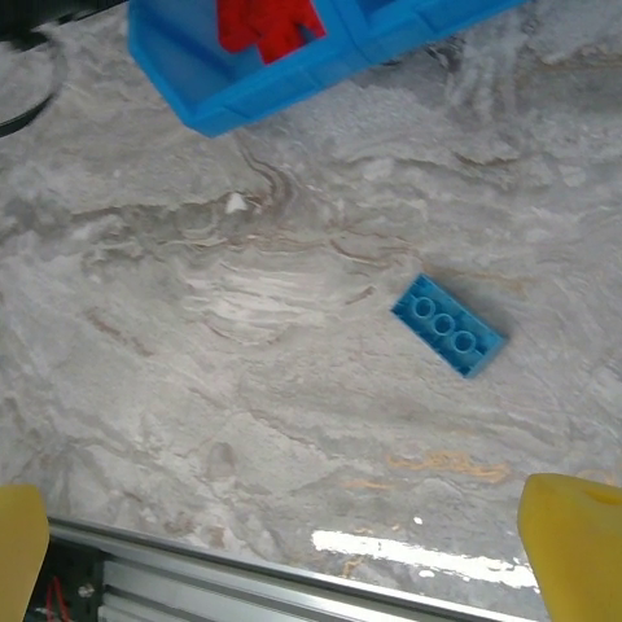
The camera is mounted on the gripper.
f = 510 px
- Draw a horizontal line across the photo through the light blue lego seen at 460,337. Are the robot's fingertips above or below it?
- below
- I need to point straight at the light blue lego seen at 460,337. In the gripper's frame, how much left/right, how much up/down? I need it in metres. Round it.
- 0.11 metres to the right and 0.07 metres down
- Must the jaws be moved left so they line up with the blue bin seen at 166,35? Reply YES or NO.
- YES
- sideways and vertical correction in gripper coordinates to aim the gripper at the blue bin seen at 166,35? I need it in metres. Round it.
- 0.08 metres to the left and 0.10 metres up
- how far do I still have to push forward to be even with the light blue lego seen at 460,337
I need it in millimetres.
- 194 millimetres
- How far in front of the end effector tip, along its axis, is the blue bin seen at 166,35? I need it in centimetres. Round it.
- 37 centimetres
